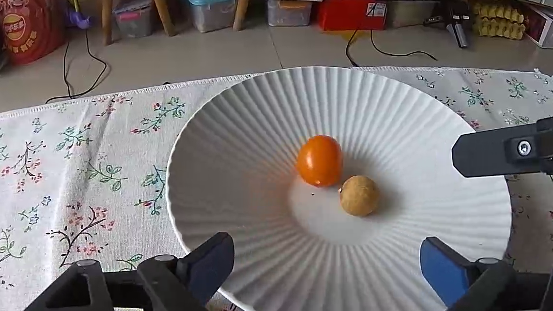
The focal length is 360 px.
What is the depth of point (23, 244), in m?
0.18
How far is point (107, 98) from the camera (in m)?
0.29
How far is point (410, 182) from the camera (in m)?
0.24
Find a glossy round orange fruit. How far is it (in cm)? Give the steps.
Position in the image: (320, 159)
Edge pixels: (319, 135), (319, 186)
Size in the image = 186 - 135 = 51 px
True size ≈ 3.3 cm
Depth = focal length · true size / size in the image = 360 · 3.3 / 51 = 23.3 cm
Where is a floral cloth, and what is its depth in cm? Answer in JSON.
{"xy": [56, 185], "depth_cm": 21.7}
